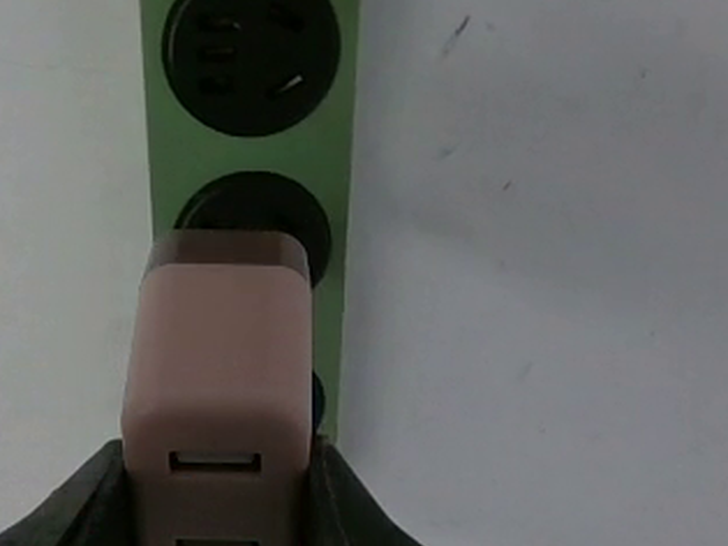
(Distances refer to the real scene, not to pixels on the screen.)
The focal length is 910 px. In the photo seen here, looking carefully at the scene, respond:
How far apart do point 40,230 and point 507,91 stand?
123mm

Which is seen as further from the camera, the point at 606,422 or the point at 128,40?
the point at 606,422

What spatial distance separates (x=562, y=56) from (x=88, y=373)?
15.0 cm

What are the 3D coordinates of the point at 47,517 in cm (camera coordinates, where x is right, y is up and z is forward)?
(-3.7, -2.8, 10.0)

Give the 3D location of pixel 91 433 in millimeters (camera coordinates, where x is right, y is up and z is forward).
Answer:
(-80, -47, 257)

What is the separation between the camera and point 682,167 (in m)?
0.257

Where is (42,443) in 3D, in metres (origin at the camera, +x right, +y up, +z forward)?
(-0.094, -0.050, 0.255)

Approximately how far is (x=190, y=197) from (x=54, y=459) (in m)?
0.105

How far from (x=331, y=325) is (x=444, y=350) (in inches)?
2.14

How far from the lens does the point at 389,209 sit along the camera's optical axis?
0.245 meters

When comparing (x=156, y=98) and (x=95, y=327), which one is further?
(x=95, y=327)

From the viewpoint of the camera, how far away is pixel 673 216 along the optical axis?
10.35 inches

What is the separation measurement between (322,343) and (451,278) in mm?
50

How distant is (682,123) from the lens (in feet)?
0.823

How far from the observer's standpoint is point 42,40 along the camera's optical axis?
0.208 meters

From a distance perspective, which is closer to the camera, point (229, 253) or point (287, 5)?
point (229, 253)

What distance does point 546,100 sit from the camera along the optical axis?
0.788ft

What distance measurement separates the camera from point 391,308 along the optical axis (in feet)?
0.849

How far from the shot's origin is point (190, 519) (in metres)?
0.126

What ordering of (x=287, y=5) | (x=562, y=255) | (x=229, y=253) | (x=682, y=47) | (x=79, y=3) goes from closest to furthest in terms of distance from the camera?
(x=229, y=253) < (x=287, y=5) < (x=79, y=3) < (x=682, y=47) < (x=562, y=255)

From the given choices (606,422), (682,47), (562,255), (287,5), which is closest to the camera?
(287,5)

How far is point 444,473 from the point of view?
288 mm

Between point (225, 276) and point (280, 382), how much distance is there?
23 millimetres
